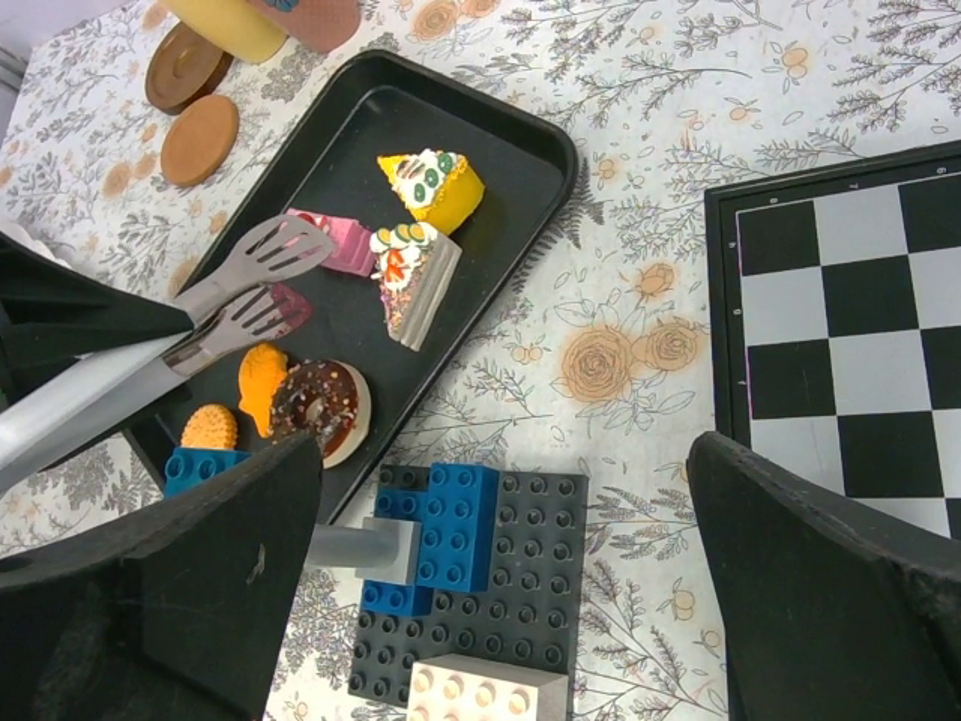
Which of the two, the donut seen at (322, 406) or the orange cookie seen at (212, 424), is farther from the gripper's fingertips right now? The orange cookie.
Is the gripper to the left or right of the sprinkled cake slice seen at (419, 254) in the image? Right.
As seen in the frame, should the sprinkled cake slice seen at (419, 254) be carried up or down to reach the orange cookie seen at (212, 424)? Down.
